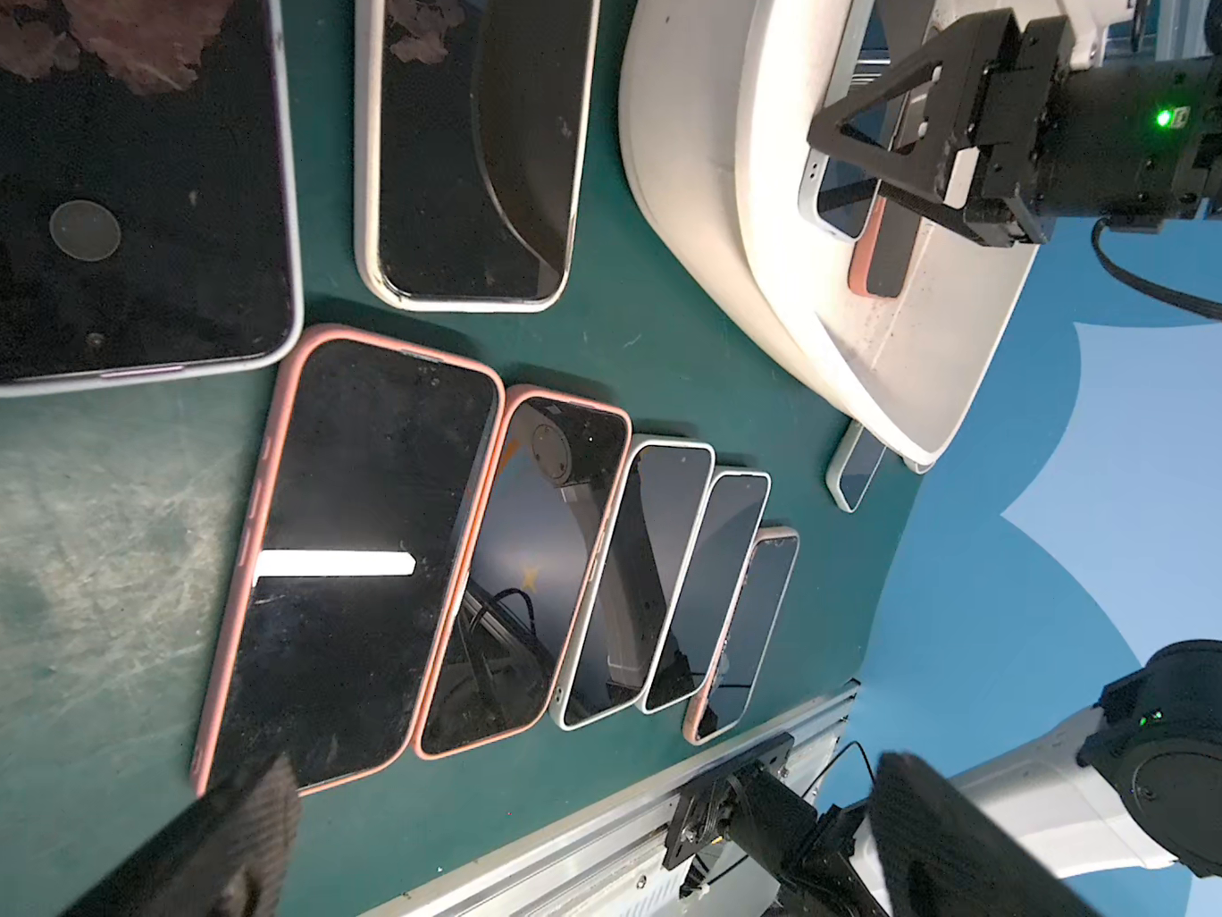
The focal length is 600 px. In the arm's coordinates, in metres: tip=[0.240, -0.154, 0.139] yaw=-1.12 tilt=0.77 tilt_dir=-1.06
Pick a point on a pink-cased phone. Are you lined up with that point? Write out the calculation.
Pink-cased phone: pixel (321, 333)
Going straight down, the gripper lands at: (296, 481)
Error right in the picture ≈ 0.012 m
Error up in the picture ≈ 0.040 m
Picture right, in the arm's axes = (cos(yaw), sin(yaw)) = (cos(-1.12), sin(-1.12)) = (0.436, -0.900)
Picture up, in the arm's axes = (-sin(yaw), cos(yaw)) = (0.900, 0.436)
Move = error right · picture right + error up · picture up = 0.012 · (0.436, -0.900) + 0.040 · (0.900, 0.436) = (0.041, 0.007) m
Target = tip + move = (0.240, -0.154) + (0.041, 0.007) = (0.281, -0.147) m
Distance to move = √(0.041² + 0.007²) = 0.042 m
Lined up (within 0.02 m)? 0.042 ≥ 0.02, so no
